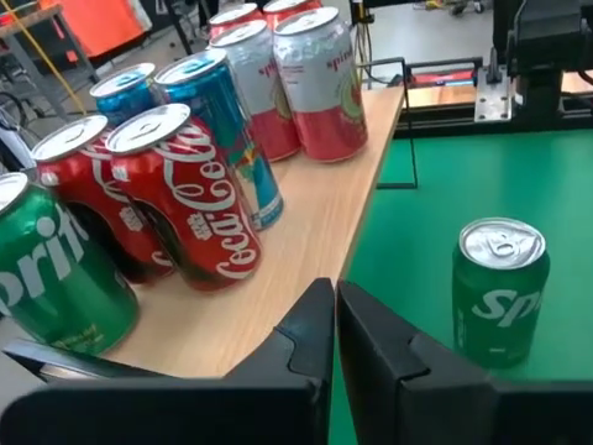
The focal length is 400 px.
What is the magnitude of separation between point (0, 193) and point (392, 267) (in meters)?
0.369

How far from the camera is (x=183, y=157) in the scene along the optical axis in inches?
8.99

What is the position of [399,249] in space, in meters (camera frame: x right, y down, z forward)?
(0.123, 0.032, 0.477)

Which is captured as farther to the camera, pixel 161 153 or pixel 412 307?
pixel 412 307

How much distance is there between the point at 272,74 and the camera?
35.2cm

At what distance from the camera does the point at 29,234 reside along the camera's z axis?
215mm

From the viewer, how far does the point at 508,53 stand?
21.05 inches

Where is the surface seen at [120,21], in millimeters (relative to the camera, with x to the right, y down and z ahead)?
(-2104, -2398, 4765)

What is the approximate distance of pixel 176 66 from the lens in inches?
11.14

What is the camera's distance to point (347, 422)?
13.44 inches

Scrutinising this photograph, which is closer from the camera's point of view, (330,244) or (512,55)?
(330,244)

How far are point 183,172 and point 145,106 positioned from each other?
3.58 inches

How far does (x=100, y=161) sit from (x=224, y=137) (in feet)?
0.266

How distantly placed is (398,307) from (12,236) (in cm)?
33.8

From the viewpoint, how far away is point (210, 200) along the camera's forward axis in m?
0.248

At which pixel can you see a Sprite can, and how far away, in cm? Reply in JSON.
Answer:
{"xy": [497, 293], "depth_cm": 27.9}

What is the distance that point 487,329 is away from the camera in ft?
1.008

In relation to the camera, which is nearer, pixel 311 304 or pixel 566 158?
pixel 311 304
